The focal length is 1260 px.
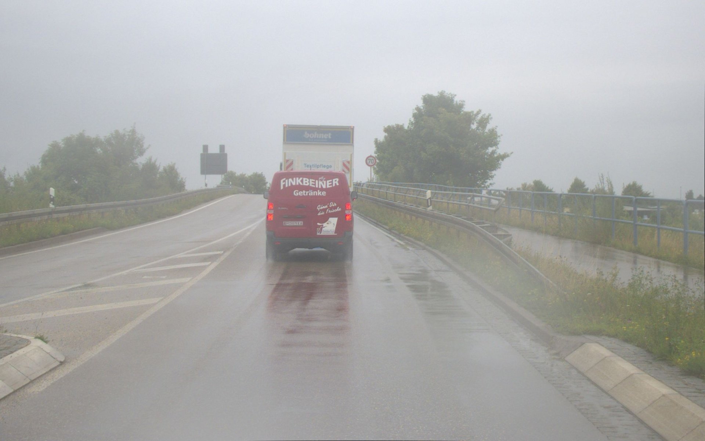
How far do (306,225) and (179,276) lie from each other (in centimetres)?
387

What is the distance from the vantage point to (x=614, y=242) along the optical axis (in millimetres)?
30850

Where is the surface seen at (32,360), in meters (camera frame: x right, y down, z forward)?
(-2.66, 1.20, 10.53)

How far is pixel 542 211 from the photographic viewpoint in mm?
40174

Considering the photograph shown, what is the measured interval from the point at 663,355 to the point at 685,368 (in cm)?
62

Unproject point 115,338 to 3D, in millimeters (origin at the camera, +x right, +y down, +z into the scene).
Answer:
(-2512, 1295, 13440)

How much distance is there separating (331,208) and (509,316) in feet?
32.0

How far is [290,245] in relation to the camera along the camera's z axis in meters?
25.5

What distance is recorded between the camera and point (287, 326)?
2569 cm

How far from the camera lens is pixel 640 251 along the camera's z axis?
92.0 ft

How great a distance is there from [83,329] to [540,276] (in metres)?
7.79

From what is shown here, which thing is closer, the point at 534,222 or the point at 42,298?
the point at 42,298

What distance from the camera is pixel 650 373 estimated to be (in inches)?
393

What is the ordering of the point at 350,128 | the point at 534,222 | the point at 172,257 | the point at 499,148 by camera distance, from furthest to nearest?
the point at 499,148
the point at 350,128
the point at 534,222
the point at 172,257

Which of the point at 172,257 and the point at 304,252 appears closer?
the point at 304,252

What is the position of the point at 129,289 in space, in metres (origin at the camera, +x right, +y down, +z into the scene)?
(-3.50, 1.15, 19.96)

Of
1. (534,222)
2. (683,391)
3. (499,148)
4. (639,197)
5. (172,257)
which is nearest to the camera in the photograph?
(683,391)

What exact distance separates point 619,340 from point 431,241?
21.4 metres

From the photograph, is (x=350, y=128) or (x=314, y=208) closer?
(x=314, y=208)

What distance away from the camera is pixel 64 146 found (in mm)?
64005

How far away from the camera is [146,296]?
18578 mm

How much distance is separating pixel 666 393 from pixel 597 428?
3.22 ft

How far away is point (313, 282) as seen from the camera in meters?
25.6
